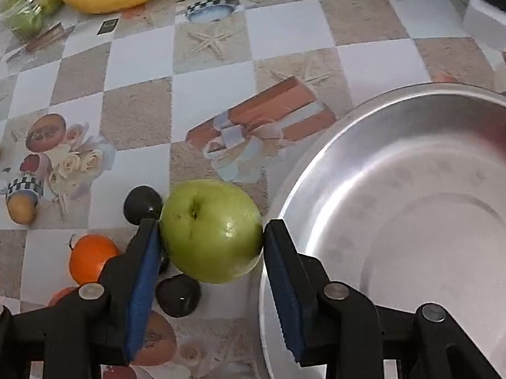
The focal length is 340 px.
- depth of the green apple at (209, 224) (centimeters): 10.6
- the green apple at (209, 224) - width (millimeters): 35
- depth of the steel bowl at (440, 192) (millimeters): 170
